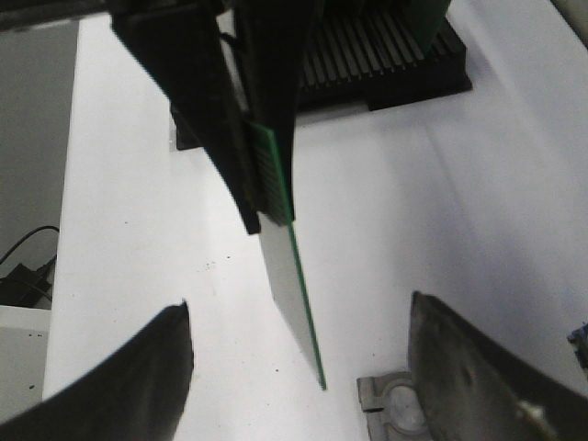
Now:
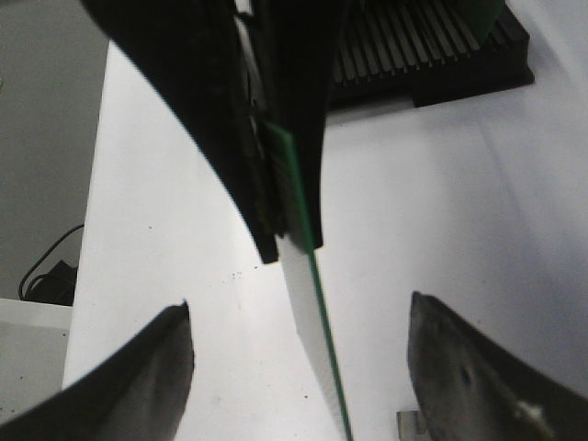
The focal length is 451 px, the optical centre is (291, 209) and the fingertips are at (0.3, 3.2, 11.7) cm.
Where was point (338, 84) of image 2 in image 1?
[301, 90]
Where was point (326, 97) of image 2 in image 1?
[295, 101]
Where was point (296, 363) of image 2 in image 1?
[267, 341]
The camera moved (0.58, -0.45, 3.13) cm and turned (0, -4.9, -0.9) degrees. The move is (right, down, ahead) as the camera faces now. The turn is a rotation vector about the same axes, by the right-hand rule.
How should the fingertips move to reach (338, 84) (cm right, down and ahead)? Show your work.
In image 1: (301, 90)
Lens distortion: small
With the camera's turn undone = (301, 90) rotated by (0, 4.9, 0.9) degrees = (342, 90)
Parallax in y = 90 - 84 = 6 px, too small to triangulate
Depth by eye ≈ 34.8 cm
Right of the camera = (x - centre x) × depth / focal length = (338 - 291) × 34.8 / 451 = 3.6 cm
Down from the camera = (y - centre y) × depth / focal length = (84 - 209) × 34.8 / 451 = -9.6 cm
From the fingertips = (right, down, depth) - fingertips = (3.6, -9.6, 34.8) - (0.3, 3.2, 11.7) = (3.3, -12.8, 23.1) cm
If I closed now, would that point be between the fingertips? no
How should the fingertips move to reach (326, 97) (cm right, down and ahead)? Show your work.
In image 1: (295, 101)
Lens distortion: small
With the camera's turn undone = (295, 101) rotated by (0, 4.9, 0.9) degrees = (335, 101)
Parallax in x = 335 - 326 = 9 px, too small to triangulate
Depth by eye ≈ 9.8 cm
Right of the camera = (x - centre x) × depth / focal length = (326 - 291) × 9.8 / 451 = 0.8 cm
Down from the camera = (y - centre y) × depth / focal length = (97 - 209) × 9.8 / 451 = -2.4 cm
From the fingertips = (right, down, depth) - fingertips = (0.8, -2.4, 9.8) - (0.3, 3.2, 11.7) = (0.5, -5.6, -1.9) cm
If I closed now, would that point be between the fingertips? no
